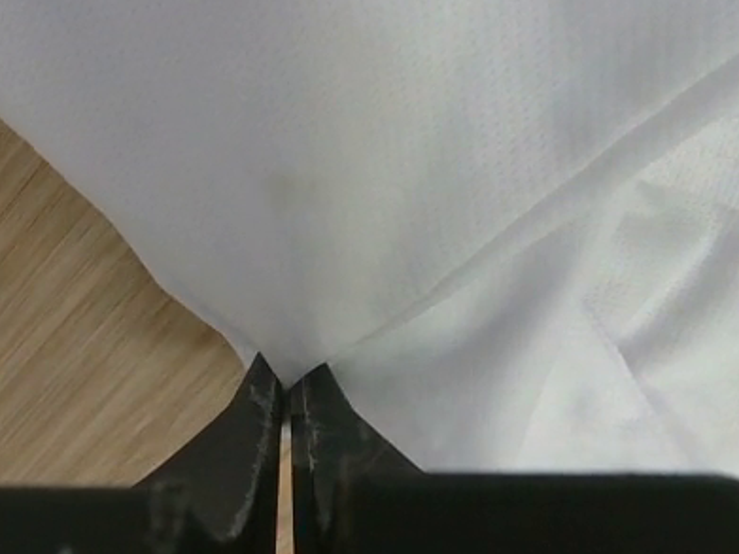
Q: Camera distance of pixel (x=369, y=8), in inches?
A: 5.2
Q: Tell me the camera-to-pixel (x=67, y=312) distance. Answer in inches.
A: 5.7
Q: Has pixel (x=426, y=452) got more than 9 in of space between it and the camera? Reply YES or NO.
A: NO
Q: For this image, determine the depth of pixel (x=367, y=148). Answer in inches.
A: 5.6
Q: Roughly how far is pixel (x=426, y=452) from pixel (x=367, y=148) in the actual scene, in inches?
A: 2.7
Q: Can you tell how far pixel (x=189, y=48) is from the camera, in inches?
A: 5.1
